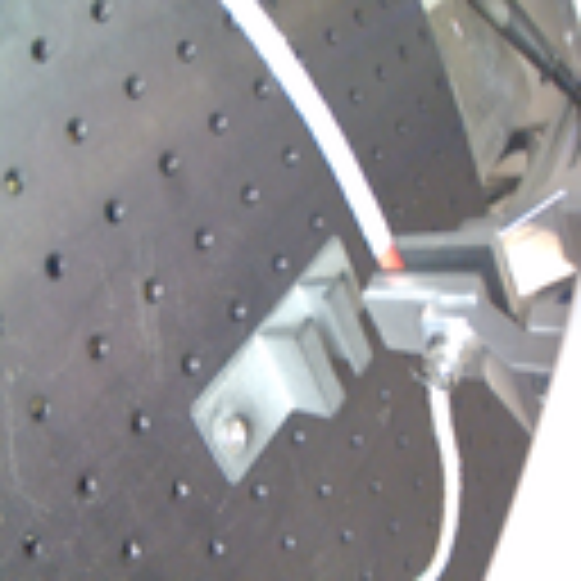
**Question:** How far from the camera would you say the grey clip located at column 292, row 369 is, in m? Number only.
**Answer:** 0.18

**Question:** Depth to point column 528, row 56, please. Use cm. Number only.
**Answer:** 49

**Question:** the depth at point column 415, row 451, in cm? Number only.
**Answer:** 25

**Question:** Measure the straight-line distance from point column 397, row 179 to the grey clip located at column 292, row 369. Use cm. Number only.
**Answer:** 11

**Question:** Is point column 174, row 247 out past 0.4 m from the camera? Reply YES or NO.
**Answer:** NO

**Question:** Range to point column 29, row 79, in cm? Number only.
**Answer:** 14

